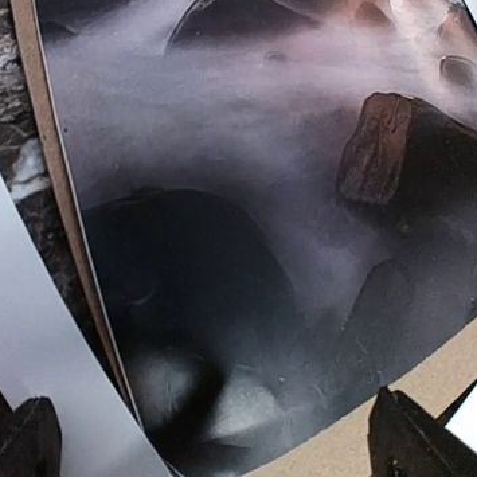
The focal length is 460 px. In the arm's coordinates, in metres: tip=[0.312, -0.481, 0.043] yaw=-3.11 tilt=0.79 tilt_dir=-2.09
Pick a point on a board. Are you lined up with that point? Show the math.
Board: pixel (438, 372)
Where the gripper would land if it went straight down: (175, 402)
Gap right in the image ~ 0.113 m
Gap up in the image ~ -0.010 m (measured in the arm's xy plane; from this camera angle, the point appears above the landing spot)
Image right, in the arm's axes = (cos(yaw), sin(yaw)) = (cos(-3.11), sin(-3.11)) = (-1.000, -0.032)
Image up, in the arm's axes = (-sin(yaw), cos(yaw)) = (0.032, -1.000)
Move = gap right * image right + gap up * image up = 0.113 * (-1.000, -0.032) + (-0.010) * (0.032, -1.000) = (-0.113, 0.006) m
Goal = tip + move = (0.312, -0.481) + (-0.113, 0.006) = (0.199, -0.475) m
Length of the move = sqrt((-0.113)**2 + 0.006**2) = 0.113 m
Lined up (within 0.02 m)? 0.113 >= 0.02, so no
